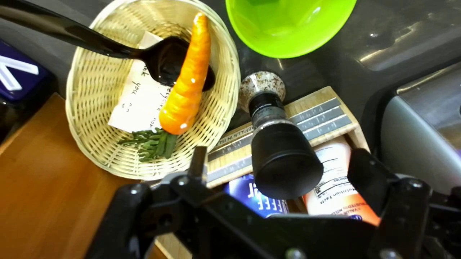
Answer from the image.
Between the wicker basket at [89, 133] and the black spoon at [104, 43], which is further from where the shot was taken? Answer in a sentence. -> Measured from the camera, the farther of the black spoon at [104, 43] and the wicker basket at [89, 133] is the wicker basket.
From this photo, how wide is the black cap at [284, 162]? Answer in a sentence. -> To fit around the black cap at [284, 162], the fingers should spread 5cm.
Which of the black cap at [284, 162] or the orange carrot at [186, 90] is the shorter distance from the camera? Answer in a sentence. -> Looking at the black cap at [284, 162] and the orange carrot at [186, 90], what sits nearer the lens is the black cap.
